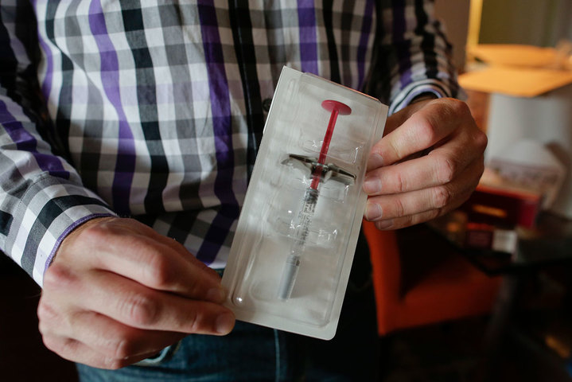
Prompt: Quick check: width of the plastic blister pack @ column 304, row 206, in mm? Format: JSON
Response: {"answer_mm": 80}

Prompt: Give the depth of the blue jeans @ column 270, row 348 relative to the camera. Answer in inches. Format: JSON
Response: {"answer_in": 17.6}

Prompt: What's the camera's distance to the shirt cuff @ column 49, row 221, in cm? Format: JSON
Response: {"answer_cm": 33.1}

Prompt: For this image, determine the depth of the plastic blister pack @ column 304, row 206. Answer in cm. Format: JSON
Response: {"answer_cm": 36.2}

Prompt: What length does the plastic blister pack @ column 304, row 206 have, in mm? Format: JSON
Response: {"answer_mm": 173}

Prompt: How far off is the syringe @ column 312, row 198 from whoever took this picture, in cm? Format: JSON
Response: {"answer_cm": 36.1}

